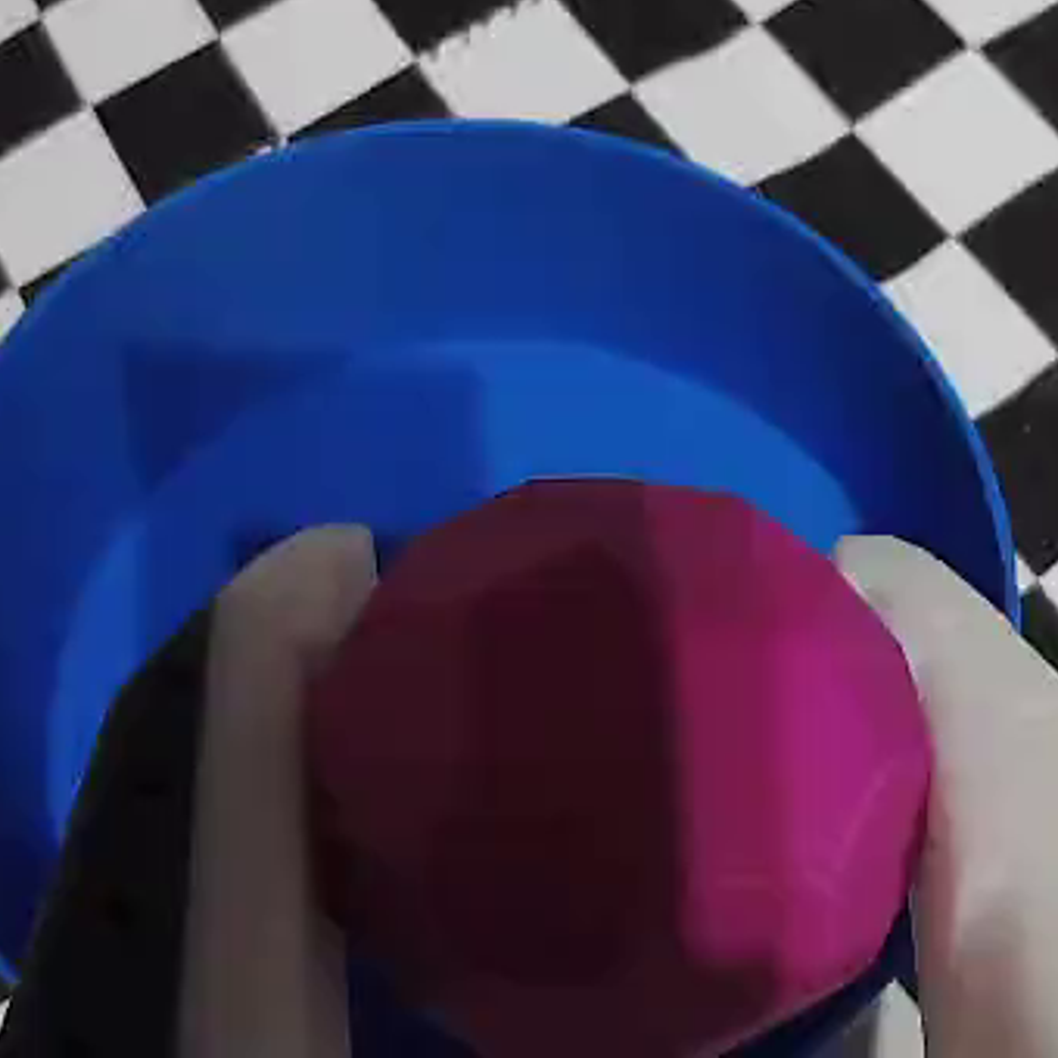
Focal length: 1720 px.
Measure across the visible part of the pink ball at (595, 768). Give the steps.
Physical size ~ 3.5 cm
Opposite edges: (309, 768), (928, 768)
Size in the image = 928 - 309 = 619 px
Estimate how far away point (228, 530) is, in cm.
19.1
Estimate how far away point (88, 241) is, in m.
0.21
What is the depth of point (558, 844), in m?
0.08
